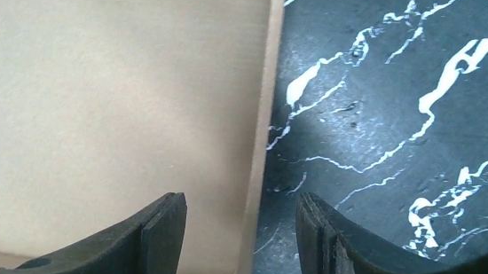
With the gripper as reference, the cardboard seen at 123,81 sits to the left.
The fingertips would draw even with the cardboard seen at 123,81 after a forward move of 8.0 cm.
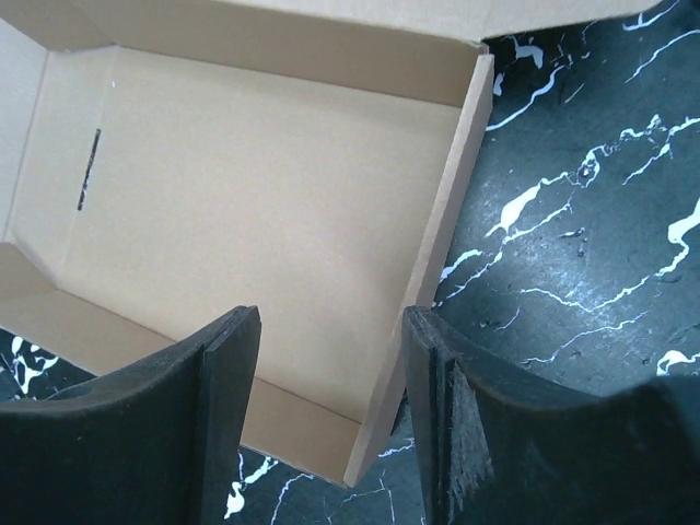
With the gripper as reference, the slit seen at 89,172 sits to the left.
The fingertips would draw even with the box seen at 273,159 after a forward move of 13.2 cm.
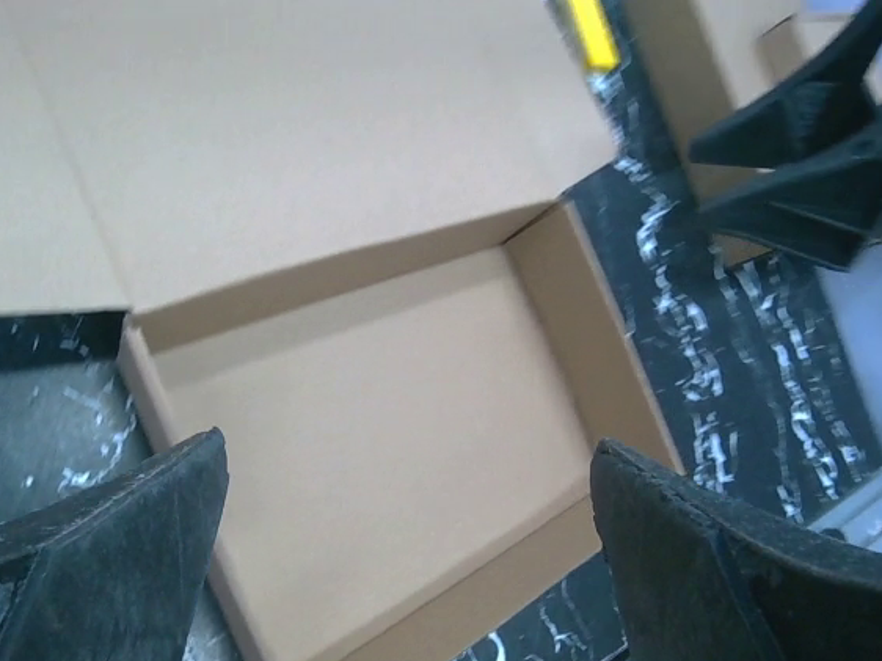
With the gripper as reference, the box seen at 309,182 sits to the left.
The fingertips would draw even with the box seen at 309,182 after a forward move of 17.6 cm.
